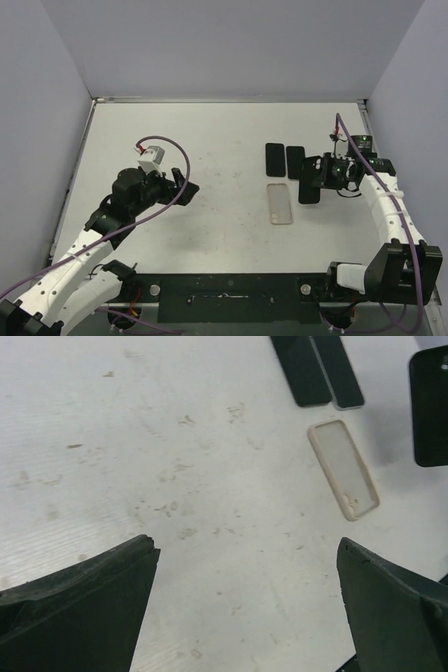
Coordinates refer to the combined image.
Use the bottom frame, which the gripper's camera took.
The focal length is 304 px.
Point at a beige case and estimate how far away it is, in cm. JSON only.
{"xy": [343, 469], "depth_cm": 45.7}
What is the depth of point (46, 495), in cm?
27.5
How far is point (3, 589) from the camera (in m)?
0.25
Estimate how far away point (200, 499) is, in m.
0.34
